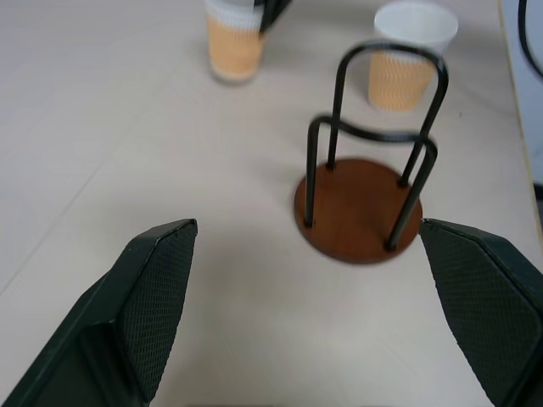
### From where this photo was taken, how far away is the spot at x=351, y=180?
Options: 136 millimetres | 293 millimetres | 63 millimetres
293 millimetres

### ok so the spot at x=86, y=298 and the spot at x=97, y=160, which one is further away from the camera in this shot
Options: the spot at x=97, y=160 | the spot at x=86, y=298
the spot at x=97, y=160

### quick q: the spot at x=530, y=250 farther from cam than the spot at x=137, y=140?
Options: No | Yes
No

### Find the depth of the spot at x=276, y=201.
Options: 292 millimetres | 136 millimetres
292 millimetres

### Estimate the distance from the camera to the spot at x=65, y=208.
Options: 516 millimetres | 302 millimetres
302 millimetres

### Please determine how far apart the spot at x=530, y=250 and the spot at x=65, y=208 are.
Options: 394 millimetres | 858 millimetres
394 millimetres

